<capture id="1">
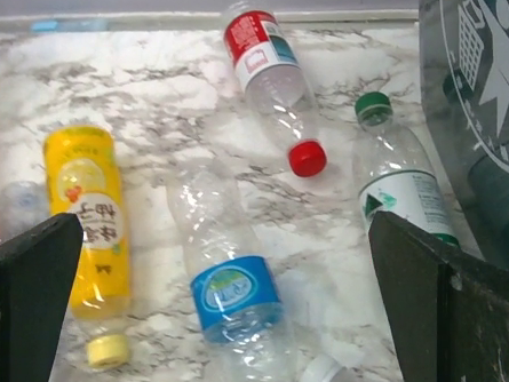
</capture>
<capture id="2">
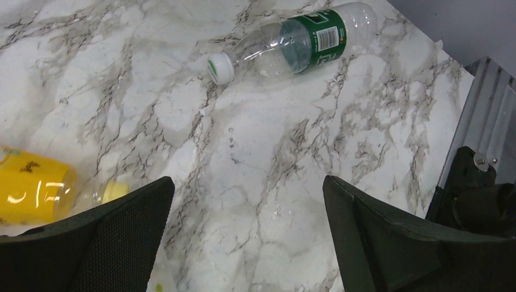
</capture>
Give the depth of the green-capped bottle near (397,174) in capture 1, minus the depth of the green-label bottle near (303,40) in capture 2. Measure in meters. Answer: 0.078 metres
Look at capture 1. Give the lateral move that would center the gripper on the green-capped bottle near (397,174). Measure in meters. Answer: 0.123 metres right
